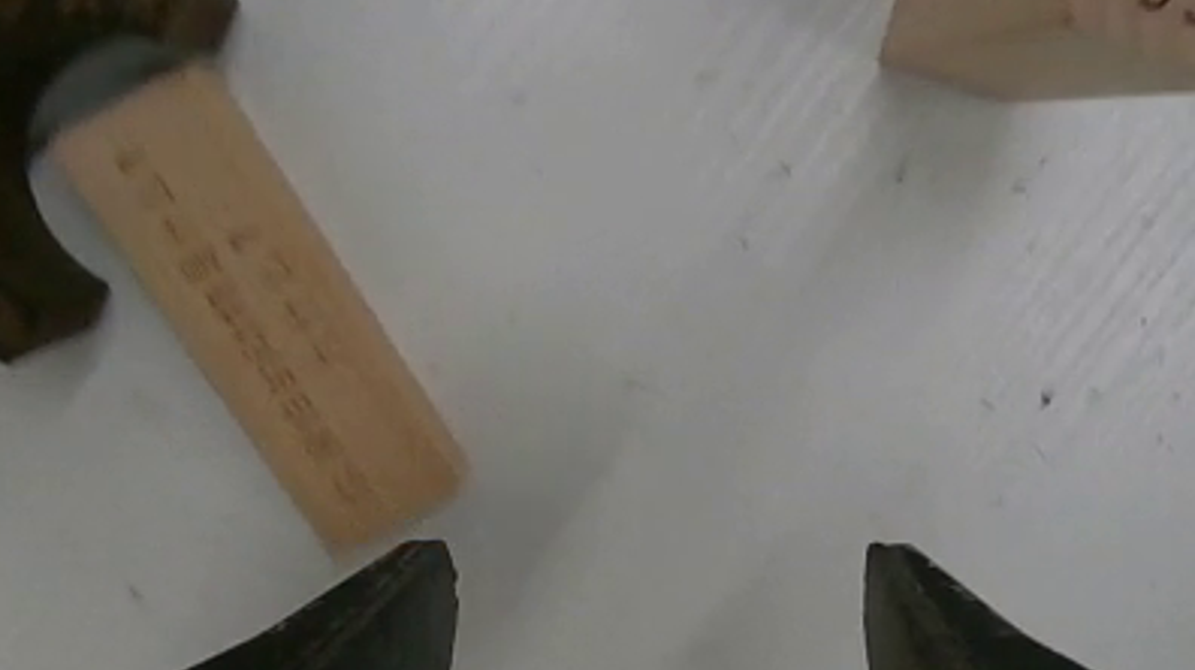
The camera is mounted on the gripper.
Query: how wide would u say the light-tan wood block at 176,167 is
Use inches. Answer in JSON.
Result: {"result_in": 1.0}
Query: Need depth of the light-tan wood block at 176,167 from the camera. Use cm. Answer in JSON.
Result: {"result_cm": 17.2}
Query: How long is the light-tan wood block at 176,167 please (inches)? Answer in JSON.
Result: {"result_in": 2.9}
